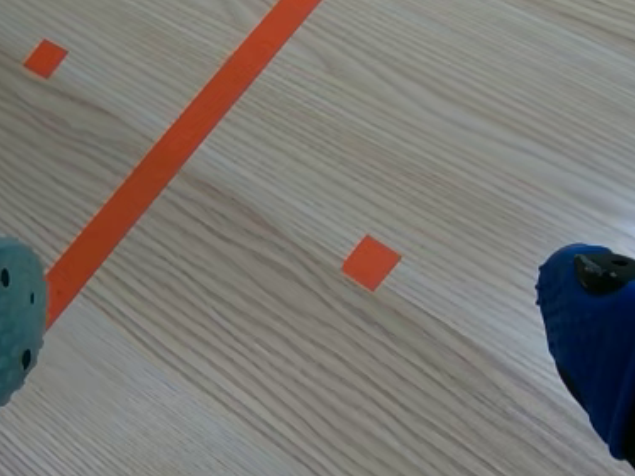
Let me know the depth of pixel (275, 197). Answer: 12.3 in
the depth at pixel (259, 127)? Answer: 12.9 in
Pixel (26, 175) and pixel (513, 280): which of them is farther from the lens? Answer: pixel (26, 175)
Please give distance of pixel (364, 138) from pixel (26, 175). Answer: 6.8 in
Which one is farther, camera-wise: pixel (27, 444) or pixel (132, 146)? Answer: pixel (132, 146)
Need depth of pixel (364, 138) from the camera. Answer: 12.4 in
